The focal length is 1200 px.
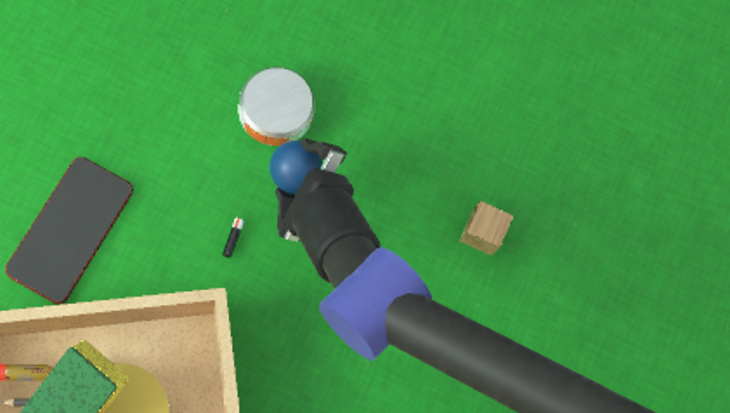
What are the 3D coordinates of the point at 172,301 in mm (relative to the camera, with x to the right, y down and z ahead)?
(-196, 96, 1216)

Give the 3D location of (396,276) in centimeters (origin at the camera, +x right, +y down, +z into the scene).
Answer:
(2.7, 6.2, 106.3)

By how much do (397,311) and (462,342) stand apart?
0.064 meters

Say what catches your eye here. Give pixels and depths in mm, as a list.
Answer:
- marker [23, 372]: 1202 mm
- ball [292, 165]: 1239 mm
- sponge [73, 396]: 1150 mm

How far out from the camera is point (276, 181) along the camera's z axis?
125.4 cm

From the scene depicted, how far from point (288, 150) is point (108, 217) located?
22.0cm

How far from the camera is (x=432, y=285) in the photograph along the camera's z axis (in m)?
1.337

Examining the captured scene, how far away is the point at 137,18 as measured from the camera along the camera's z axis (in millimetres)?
1378

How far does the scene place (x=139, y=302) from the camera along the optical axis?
1.211 m

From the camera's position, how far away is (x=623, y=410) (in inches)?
38.44

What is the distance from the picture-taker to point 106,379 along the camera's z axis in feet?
3.748

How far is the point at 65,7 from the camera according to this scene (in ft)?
4.493

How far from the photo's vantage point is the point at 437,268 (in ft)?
4.407
